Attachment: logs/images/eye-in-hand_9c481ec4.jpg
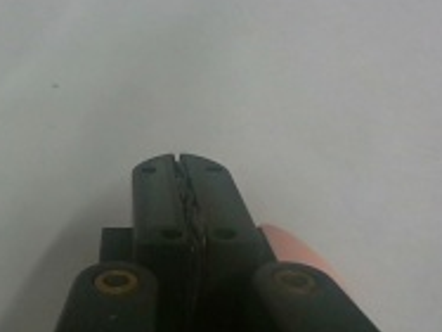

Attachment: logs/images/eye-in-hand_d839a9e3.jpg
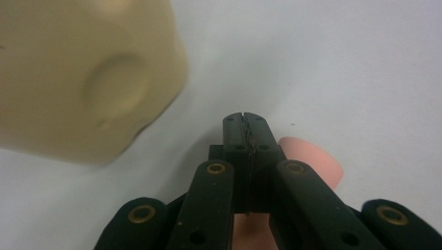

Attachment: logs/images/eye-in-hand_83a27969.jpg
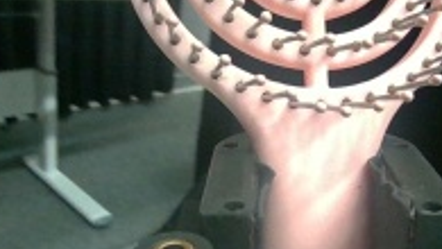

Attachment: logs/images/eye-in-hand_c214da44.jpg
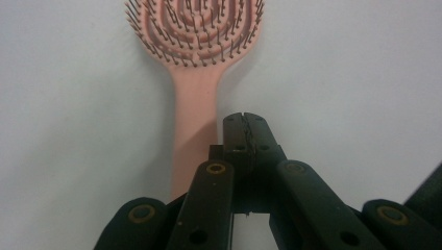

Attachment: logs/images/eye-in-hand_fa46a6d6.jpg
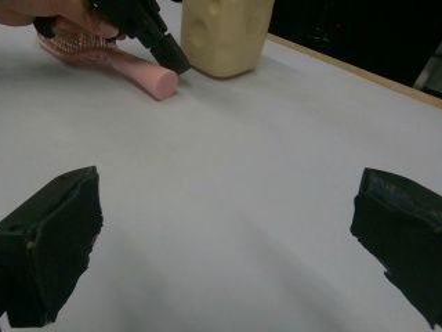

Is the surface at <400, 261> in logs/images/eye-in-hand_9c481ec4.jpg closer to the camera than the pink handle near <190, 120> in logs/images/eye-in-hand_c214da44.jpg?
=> no
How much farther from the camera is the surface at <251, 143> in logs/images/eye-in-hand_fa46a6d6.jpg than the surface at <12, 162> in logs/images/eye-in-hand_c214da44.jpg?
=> 13.2 centimeters
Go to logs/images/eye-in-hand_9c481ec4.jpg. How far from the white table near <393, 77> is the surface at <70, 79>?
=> approximately 8.9 centimeters
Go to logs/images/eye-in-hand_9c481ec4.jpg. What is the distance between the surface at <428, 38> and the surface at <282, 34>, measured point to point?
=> approximately 4.0 centimeters
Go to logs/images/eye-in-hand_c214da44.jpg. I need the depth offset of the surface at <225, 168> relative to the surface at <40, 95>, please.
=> approximately -6.3 centimeters
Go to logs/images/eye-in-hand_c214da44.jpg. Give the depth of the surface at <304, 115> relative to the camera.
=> approximately 13.8 centimeters
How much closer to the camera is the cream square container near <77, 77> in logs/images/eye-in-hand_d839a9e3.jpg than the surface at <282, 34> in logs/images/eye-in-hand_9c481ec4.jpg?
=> 8.2 centimeters
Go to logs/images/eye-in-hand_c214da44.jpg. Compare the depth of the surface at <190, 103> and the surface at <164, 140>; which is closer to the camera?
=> the surface at <190, 103>
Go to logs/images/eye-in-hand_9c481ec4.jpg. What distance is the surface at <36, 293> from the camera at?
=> approximately 11.9 centimeters
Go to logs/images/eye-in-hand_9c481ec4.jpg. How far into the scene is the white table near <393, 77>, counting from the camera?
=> approximately 15.1 centimeters
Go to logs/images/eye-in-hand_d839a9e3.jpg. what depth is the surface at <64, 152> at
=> approximately 8.8 centimeters
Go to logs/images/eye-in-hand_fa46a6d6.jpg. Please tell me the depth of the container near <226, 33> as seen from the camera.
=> approximately 31.9 centimeters
